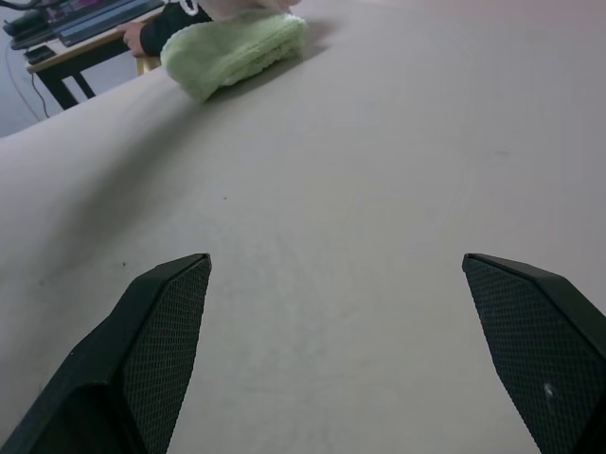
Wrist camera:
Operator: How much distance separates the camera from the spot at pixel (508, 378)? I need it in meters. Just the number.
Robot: 0.082
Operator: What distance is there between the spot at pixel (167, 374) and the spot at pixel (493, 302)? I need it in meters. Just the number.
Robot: 0.075
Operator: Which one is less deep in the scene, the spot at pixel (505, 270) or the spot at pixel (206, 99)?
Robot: spot at pixel (505, 270)
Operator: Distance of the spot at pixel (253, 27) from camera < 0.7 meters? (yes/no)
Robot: Yes.
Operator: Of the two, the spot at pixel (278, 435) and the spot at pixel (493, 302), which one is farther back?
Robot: spot at pixel (278, 435)
